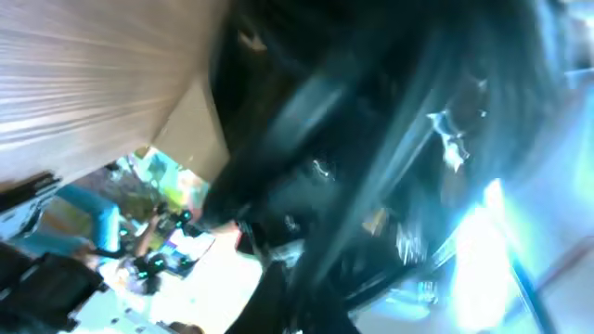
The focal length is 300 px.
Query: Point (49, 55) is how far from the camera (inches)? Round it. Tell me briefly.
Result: Close to 11 inches.
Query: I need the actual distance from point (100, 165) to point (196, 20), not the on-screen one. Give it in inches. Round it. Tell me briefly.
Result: approx 14 inches
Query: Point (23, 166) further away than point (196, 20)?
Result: No
